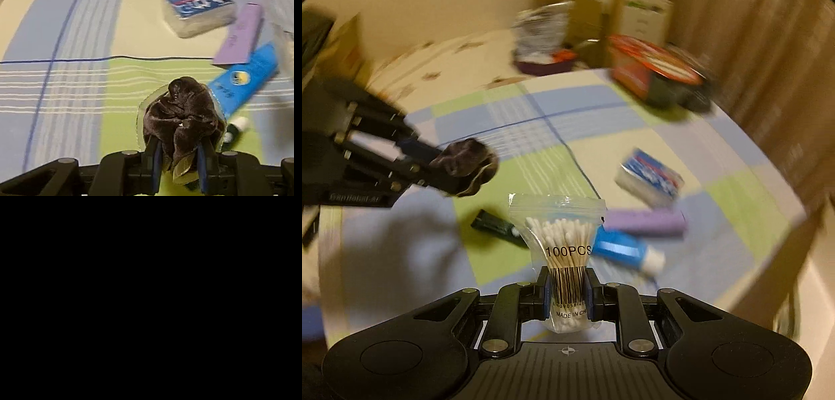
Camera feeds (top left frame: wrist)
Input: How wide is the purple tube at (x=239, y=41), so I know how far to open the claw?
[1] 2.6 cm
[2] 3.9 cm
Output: 2
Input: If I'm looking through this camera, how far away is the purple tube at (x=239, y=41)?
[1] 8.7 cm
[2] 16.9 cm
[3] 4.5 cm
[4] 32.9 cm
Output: 4
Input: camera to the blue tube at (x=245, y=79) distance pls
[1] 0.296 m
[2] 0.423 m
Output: 1
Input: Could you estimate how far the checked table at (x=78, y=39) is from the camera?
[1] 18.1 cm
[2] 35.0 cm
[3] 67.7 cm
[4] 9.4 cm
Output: 2
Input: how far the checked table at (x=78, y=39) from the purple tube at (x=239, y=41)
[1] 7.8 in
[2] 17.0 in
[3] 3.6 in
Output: 1
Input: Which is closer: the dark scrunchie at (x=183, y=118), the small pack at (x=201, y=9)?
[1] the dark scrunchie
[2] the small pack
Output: 1
